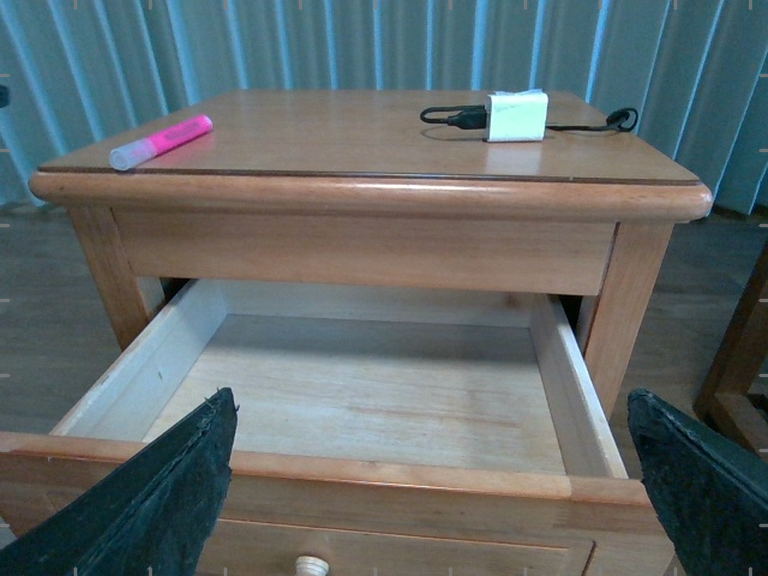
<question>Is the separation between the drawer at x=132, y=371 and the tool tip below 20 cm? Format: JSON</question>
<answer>{"answer": false}</answer>
